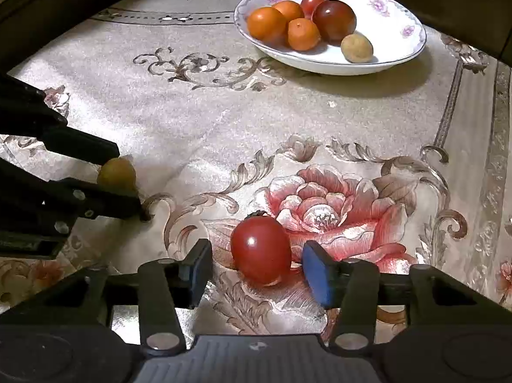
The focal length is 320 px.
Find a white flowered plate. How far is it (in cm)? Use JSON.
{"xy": [396, 33], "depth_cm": 28.5}
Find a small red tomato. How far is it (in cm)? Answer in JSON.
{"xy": [261, 252], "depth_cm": 13.1}
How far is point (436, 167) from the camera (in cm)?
20.1
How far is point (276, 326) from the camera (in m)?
0.145
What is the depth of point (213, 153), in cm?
21.5
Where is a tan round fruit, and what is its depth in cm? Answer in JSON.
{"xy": [357, 49], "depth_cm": 24.8}
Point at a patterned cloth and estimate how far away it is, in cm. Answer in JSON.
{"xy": [437, 158], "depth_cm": 20.6}
